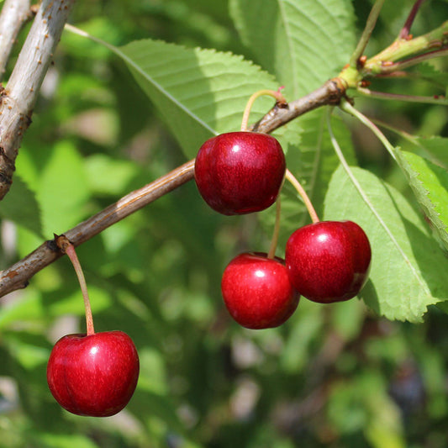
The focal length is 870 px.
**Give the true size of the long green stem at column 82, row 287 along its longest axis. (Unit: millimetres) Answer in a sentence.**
The longest measurement of the long green stem at column 82, row 287 is around 22 mm.

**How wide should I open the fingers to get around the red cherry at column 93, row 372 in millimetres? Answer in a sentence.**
To fit around the red cherry at column 93, row 372, the fingers should spread 22 mm.

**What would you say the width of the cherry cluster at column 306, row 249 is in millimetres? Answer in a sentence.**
Edge to edge, the cherry cluster at column 306, row 249 spans 48 mm.

